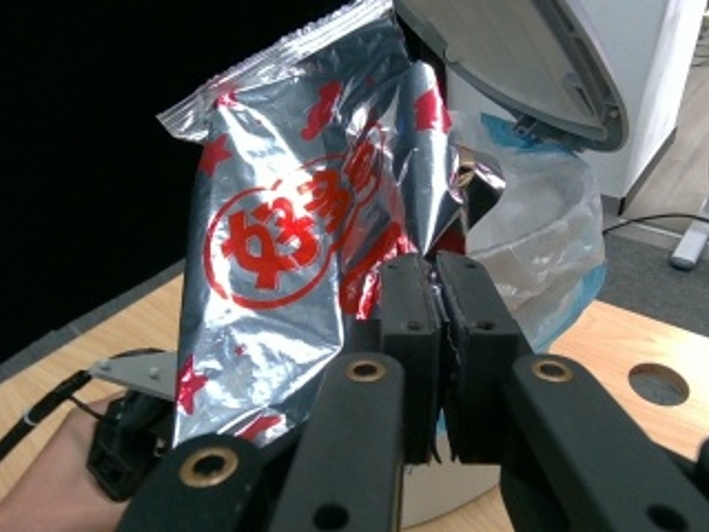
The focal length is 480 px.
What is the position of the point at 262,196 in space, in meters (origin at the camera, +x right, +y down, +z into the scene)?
(-0.027, -0.021, 0.144)

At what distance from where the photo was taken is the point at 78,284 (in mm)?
1411

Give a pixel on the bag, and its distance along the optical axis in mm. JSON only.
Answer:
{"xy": [284, 233], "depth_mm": 139}

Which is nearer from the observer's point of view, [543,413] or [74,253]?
[543,413]

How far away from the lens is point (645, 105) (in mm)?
1571

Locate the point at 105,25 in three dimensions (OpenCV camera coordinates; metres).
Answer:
(-0.596, -0.578, 1.190)

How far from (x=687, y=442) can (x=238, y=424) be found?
408 mm

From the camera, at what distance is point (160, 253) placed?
5.143 feet

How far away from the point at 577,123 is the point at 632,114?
1.615m

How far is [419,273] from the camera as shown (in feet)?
0.329

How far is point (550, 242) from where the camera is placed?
215 millimetres

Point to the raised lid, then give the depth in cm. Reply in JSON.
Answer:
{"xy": [517, 60], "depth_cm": 25.5}

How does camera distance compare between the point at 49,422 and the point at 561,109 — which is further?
the point at 49,422

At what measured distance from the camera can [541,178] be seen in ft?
0.907

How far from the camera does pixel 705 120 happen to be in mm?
2279

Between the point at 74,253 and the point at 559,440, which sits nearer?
the point at 559,440

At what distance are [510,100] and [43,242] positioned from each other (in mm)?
1342

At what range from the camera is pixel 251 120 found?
0.157 m

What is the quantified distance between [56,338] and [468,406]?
63.68 inches
